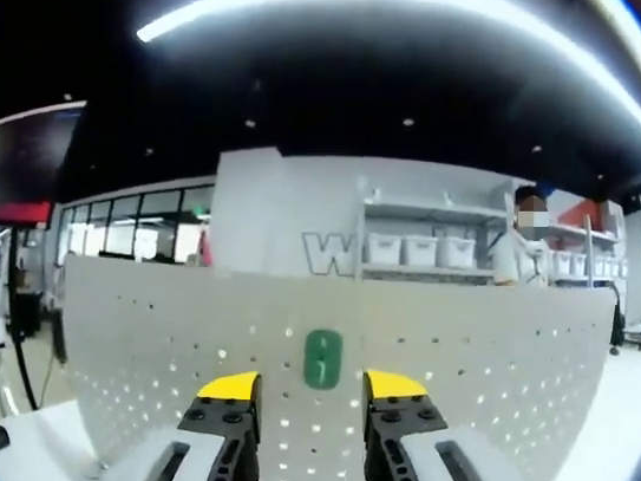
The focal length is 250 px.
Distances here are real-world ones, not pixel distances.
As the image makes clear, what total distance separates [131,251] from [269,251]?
306.1 cm

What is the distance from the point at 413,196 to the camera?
2.669 m

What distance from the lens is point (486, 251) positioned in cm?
243.0

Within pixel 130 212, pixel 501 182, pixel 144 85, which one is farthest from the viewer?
pixel 130 212

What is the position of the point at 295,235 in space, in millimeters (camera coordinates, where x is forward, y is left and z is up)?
(2793, 276, 53)

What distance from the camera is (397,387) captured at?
0.080m

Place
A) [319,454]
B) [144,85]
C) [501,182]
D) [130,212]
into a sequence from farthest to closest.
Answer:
[130,212] → [501,182] → [144,85] → [319,454]

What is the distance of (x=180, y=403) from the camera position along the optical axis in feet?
0.535

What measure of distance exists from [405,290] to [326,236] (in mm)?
2595

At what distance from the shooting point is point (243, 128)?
2.481m

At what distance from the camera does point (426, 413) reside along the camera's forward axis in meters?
0.062

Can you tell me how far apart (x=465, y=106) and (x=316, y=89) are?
138.7cm

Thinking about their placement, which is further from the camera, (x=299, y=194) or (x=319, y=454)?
(x=299, y=194)

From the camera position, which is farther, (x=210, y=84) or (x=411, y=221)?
(x=411, y=221)

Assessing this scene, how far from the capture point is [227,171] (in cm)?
285.7

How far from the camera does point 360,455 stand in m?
0.141

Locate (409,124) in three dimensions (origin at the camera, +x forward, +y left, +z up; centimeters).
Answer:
(223.6, -89.9, 118.2)

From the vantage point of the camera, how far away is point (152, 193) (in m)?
3.808

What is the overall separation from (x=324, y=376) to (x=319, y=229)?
262.8cm

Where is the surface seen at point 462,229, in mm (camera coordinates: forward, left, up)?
(2518, -1606, 142)

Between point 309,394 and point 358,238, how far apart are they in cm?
194.2

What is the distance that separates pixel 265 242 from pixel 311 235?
1.686ft
